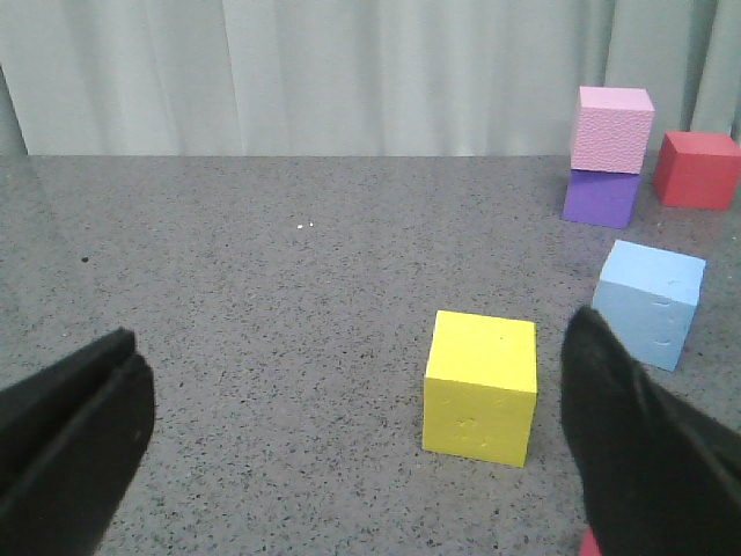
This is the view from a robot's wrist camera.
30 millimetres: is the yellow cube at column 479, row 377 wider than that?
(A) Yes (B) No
A

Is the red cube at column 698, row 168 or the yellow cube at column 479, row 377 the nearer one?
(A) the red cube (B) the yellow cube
B

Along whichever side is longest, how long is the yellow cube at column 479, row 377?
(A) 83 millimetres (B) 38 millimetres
A

